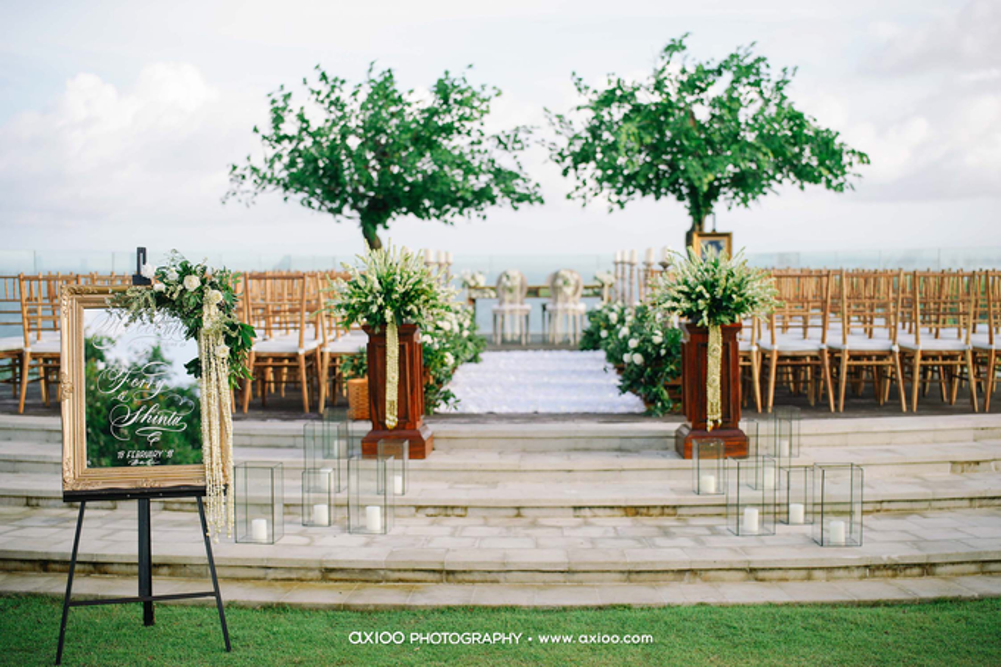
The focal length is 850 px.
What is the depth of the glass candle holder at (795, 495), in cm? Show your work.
Edge pixels: (795, 466), (795, 525)
True size ≈ 37.9 cm
Apparent size = 525 - 466 = 59 px
Depth = focal length · true size / apparent size = 850 · 37.9 / 59 = 546.0 cm
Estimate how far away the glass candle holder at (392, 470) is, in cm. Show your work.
Edge pixels: (394, 439), (394, 495)
True size ≈ 36.8 cm
Apparent size = 495 - 439 = 56 px
Depth = focal length · true size / apparent size = 850 · 36.8 / 56 = 558.6 cm
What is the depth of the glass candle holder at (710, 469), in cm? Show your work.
Edge pixels: (707, 437), (707, 495)
True size ≈ 38.0 cm
Apparent size = 495 - 437 = 58 px
Depth = focal length · true size / apparent size = 850 · 38.0 / 58 = 556.9 cm
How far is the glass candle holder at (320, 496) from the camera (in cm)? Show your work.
Edge pixels: (318, 467), (317, 526)
True size ≈ 37.3 cm
Apparent size = √((318 - 317)² + (526 - 467)²) = 59 px
Depth = focal length · true size / apparent size = 850 · 37.3 / 59 = 537.4 cm
